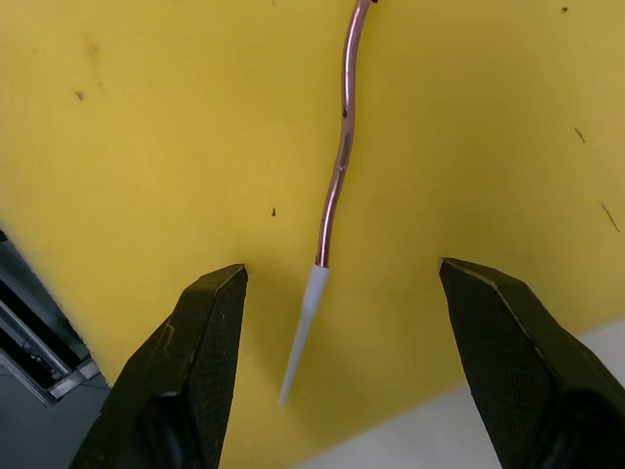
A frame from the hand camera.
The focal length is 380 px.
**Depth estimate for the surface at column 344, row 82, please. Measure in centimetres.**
9.1

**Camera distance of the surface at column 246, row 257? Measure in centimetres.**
10.3

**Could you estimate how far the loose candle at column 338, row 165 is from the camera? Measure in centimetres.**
9.6

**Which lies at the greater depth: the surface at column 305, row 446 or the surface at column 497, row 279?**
surface at column 305, row 446

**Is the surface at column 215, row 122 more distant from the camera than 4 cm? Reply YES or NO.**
YES

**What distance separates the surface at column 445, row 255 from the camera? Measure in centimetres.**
10.4

